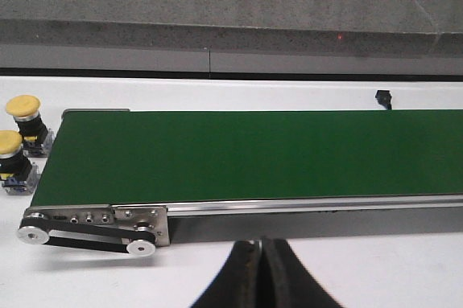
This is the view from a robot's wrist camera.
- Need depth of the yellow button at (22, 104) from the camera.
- I'd say 18.8 in.
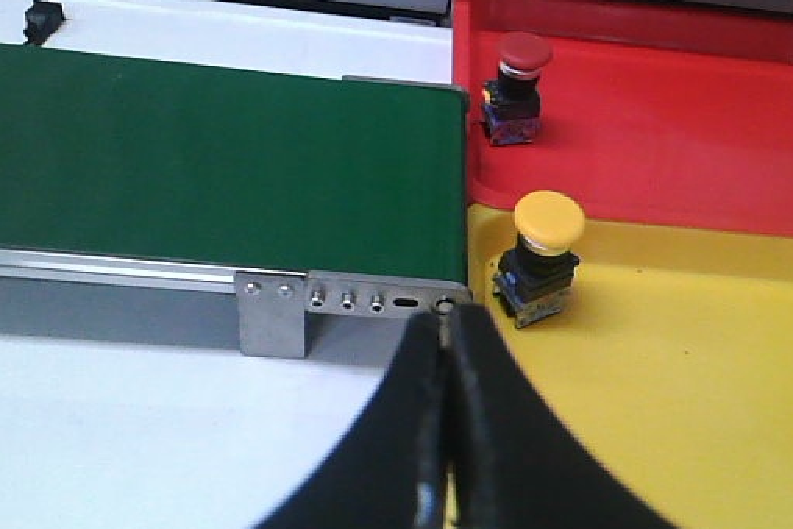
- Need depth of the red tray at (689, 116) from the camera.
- I'd say 23.3 in.
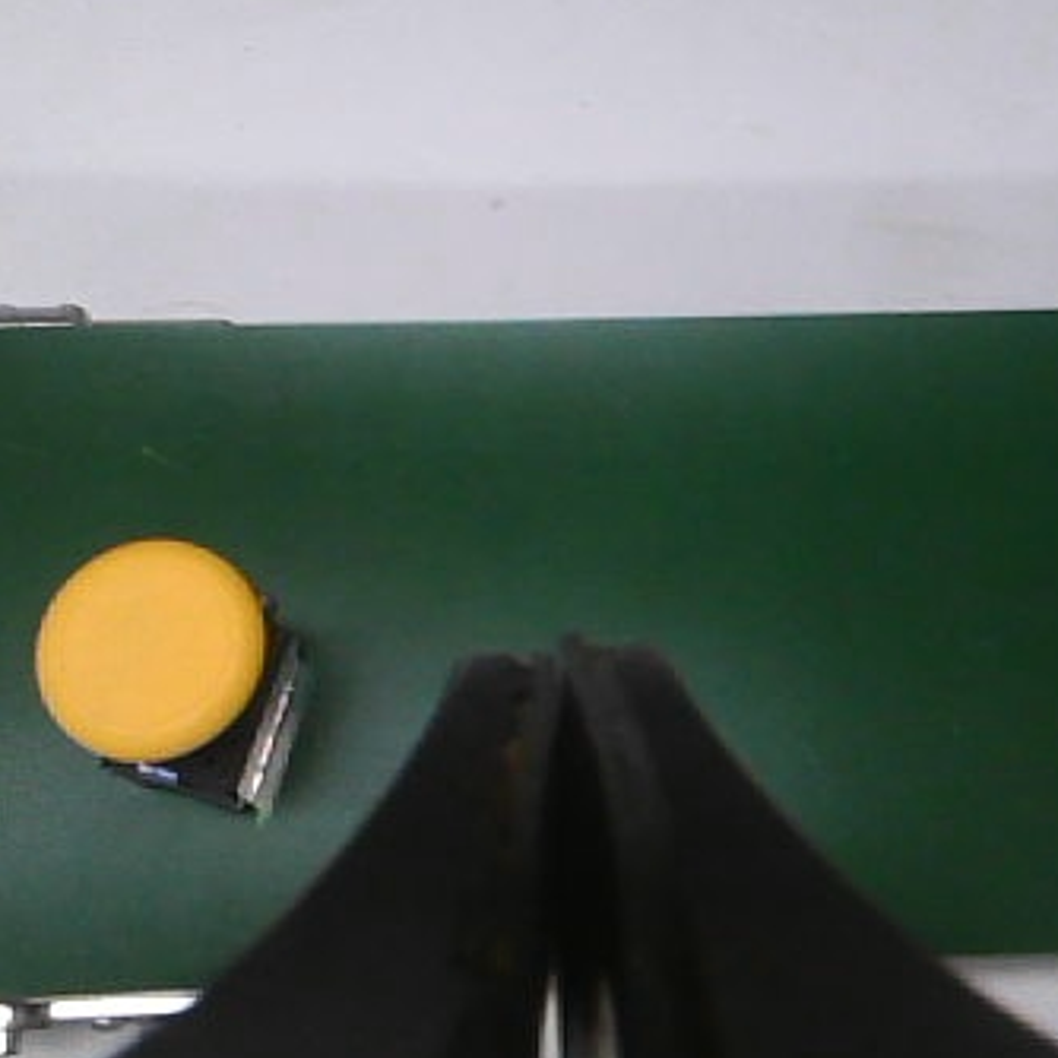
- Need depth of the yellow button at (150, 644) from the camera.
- I'd say 11.4 in.
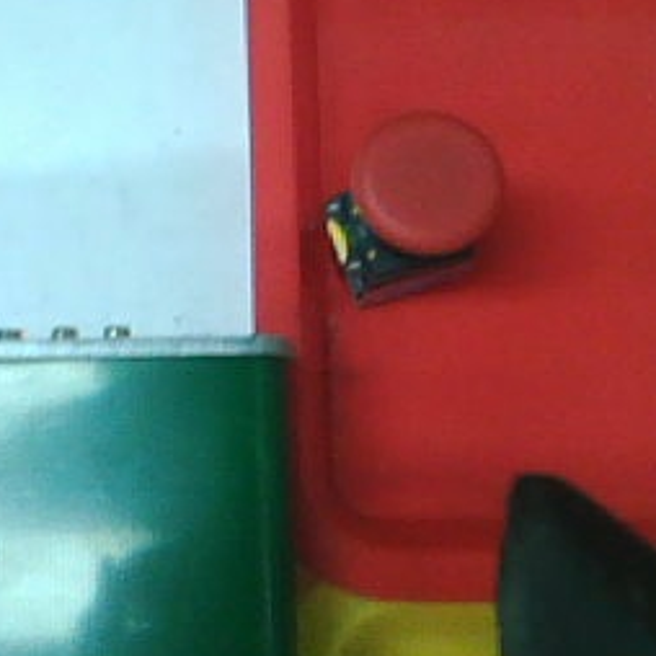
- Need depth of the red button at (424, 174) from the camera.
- I'd say 12.5 in.
